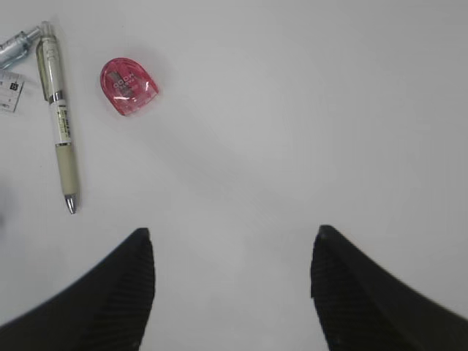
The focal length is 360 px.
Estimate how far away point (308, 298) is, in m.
0.327
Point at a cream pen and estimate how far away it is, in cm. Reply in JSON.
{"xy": [59, 124], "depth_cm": 27.7}
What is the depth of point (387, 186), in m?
0.340
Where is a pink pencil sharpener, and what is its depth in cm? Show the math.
Position in the image: (129, 87)
Edge pixels: (107, 98), (144, 70)
Apparent size = √((144 - 107)² + (98 - 70)²) = 46 px
Physical size ≈ 3.6 cm
Distance = focal length × physical size / apparent size = 360 × 3.6 / 46 = 28.2 cm
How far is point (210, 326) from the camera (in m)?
0.312
